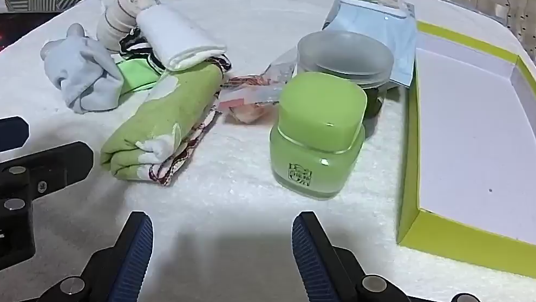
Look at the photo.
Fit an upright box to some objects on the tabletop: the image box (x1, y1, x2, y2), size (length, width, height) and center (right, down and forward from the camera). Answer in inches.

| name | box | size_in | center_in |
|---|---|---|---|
| green cosmetic jar | [270, 72, 368, 198] | [1.9, 1.8, 2.3] | [1.2, -0.2, 7.7] |

